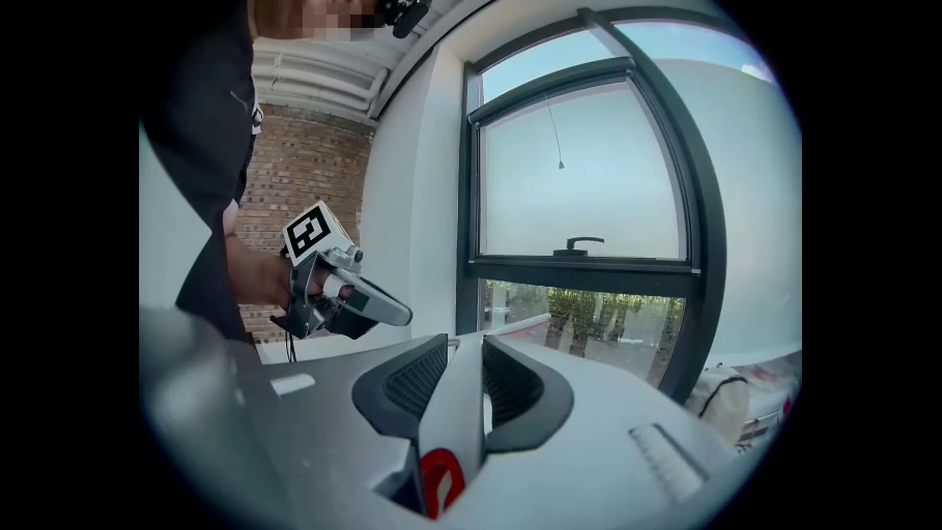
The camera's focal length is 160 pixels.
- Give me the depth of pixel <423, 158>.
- Somewhere near 58.3 centimeters.
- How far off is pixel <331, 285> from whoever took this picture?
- I'd estimate 14.0 centimeters.
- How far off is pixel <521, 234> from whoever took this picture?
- Pixel <521, 234> sits about 63.6 centimeters away.
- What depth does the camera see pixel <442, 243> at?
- Close to 68.0 centimeters.
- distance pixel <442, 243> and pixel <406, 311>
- 52.7 centimeters
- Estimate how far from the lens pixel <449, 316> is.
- 72.5 centimeters or so.
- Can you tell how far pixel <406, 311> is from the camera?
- The depth is 17.2 centimeters.
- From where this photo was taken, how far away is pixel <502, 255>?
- Pixel <502, 255> sits about 67.1 centimeters away.
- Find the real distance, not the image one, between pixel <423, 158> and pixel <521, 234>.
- About 53.1 centimeters.
